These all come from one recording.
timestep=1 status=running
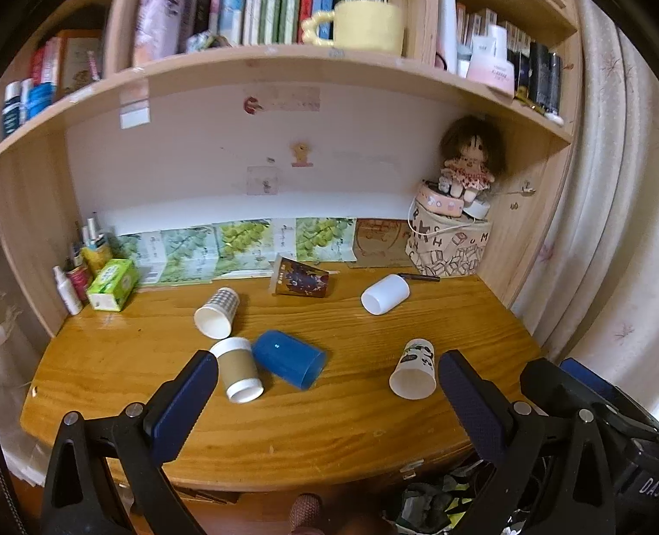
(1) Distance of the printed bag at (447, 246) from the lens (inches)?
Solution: 24.1
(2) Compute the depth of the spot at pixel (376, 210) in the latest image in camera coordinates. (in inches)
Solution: 27.0
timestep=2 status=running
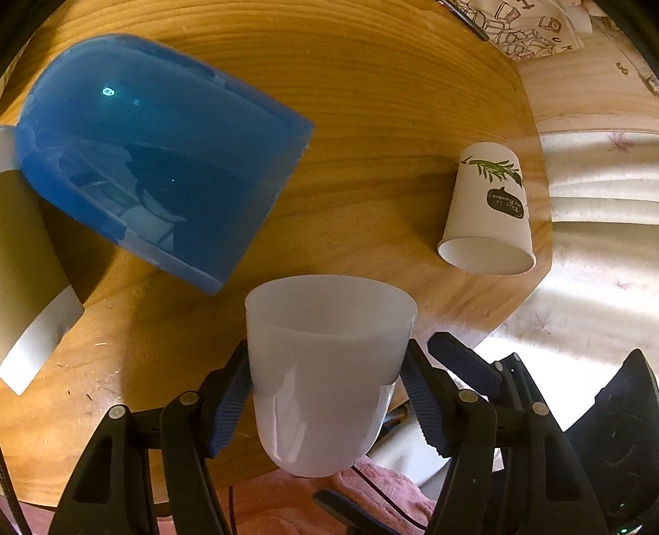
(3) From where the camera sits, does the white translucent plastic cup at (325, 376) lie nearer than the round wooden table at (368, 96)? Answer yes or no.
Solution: Yes.
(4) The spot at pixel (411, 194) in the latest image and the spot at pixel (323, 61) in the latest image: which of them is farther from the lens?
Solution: spot at pixel (411, 194) in the latest image
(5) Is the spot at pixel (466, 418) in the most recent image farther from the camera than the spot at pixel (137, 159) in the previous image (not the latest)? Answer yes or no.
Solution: No.
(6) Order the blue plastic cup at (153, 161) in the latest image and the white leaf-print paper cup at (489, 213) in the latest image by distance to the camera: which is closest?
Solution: blue plastic cup
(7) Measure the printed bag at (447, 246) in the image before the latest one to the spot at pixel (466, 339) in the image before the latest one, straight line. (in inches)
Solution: 9.3
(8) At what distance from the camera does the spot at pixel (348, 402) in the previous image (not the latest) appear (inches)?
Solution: 14.6
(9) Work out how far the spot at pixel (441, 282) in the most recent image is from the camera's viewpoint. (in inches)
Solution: 7.6
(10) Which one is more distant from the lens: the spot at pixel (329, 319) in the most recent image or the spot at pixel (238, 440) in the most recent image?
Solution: spot at pixel (238, 440) in the most recent image
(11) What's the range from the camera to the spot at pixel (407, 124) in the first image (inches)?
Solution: 22.2
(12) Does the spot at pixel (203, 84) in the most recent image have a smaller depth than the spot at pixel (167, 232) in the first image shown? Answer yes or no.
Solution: Yes.
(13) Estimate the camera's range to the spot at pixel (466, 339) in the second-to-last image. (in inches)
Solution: 19.3
